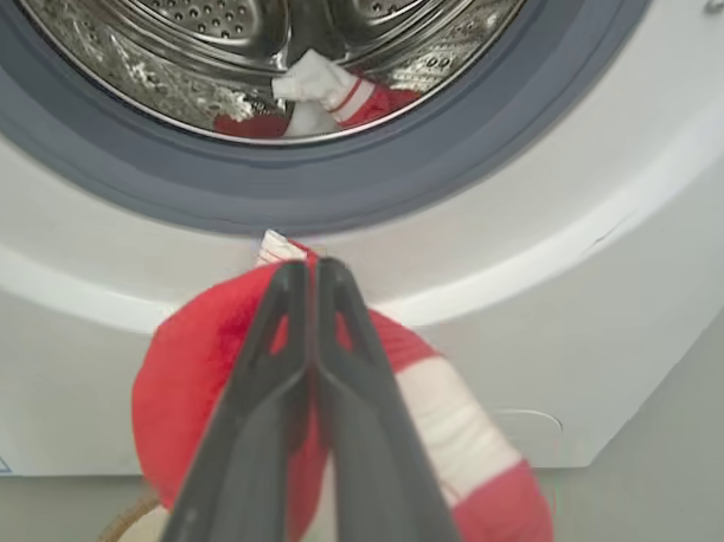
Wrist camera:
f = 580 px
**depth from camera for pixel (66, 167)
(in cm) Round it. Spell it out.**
thirty centimetres

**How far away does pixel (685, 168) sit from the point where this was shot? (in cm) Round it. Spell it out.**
thirty-one centimetres

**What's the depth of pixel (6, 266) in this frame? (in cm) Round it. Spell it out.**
thirty-three centimetres

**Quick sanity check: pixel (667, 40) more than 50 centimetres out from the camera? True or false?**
false

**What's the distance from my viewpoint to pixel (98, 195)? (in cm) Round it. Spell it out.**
thirty-one centimetres

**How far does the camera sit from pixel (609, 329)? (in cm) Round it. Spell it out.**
forty centimetres

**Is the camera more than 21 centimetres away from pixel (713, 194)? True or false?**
true

